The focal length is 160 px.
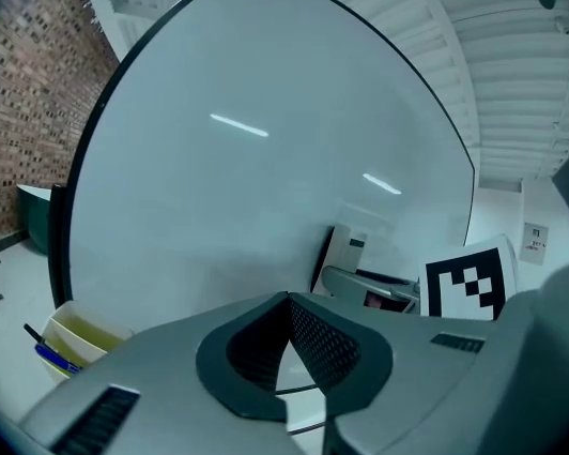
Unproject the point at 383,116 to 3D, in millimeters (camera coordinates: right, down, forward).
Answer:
(193, -212, 236)

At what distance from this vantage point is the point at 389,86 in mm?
223

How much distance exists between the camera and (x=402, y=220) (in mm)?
324

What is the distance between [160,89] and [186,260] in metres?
0.235

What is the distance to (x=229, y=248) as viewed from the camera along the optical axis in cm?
22.2

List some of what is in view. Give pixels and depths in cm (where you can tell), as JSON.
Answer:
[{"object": "blue marker", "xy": [51, 354]}, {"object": "tray", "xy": [77, 335]}, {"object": "eraser", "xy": [347, 254], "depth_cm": 22.1}, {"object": "dark pen", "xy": [33, 333]}, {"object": "whiteboard", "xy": [252, 186], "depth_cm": 21.1}]

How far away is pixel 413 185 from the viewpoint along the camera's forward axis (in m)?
0.309

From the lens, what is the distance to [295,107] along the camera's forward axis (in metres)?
0.197

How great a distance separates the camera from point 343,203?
263 millimetres

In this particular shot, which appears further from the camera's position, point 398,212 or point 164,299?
point 398,212

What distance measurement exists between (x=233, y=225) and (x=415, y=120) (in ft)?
1.498

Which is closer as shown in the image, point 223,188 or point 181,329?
point 181,329

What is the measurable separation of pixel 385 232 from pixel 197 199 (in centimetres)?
35.4

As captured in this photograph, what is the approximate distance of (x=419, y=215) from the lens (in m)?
0.345

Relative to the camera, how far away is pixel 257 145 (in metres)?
0.198

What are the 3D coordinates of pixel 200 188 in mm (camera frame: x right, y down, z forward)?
(-108, -47, 190)

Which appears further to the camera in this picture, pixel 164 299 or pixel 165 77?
pixel 164 299

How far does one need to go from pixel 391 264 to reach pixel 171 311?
1.502ft
